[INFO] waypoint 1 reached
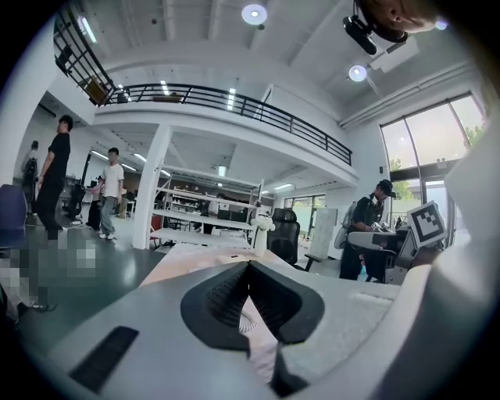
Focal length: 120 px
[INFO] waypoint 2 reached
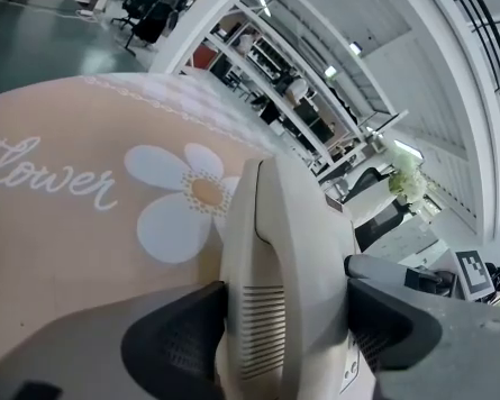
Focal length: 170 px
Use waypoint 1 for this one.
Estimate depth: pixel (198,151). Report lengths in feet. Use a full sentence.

The range from the camera to pixel (198,151) is 10.9 ft.

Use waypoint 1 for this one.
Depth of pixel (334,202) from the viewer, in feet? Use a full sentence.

The z-distance from the camera to pixel (334,202) is 11.9 ft.

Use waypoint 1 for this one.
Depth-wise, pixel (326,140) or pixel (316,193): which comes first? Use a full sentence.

In the depth comparison of pixel (326,140) and pixel (316,193), the closer one is pixel (326,140).

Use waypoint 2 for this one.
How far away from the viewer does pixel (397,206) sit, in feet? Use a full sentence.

The distance from the camera to pixel (397,206) is 2.9 ft.

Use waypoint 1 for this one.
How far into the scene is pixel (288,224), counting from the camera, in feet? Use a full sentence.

Looking through the camera, pixel (288,224) is about 4.7 ft away.

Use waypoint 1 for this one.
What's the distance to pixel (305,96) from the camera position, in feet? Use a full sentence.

Pixel (305,96) sits 9.4 ft from the camera.

